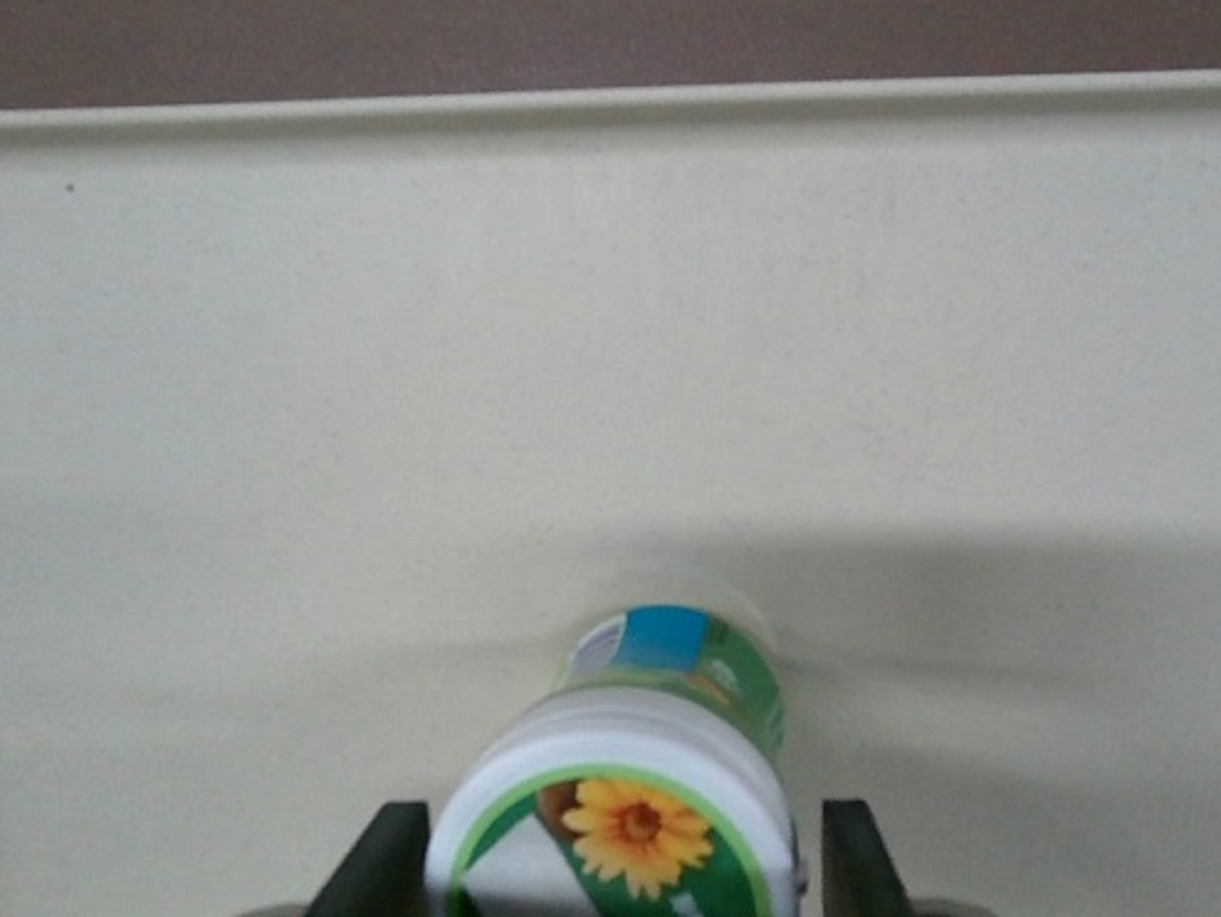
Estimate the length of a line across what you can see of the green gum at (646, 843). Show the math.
Actual size ≈ 5.1 cm
Endpoints: (425, 871), (791, 825)
Size in the image = √((791 − 425)² + (871 − 825)²) = 369 px
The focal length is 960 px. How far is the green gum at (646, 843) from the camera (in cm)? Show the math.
Distance from the camera = focal length × actual size / size in the image = 960 × 5.1 / 369 = 13.3 cm
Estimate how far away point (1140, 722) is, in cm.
20.8
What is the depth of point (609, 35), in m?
0.20
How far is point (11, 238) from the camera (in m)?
0.21
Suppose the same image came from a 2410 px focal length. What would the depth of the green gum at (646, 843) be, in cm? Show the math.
Distance from the camera = focal length × actual size / size in the image = 2410 × 5.1 / 369 = 33.3 cm
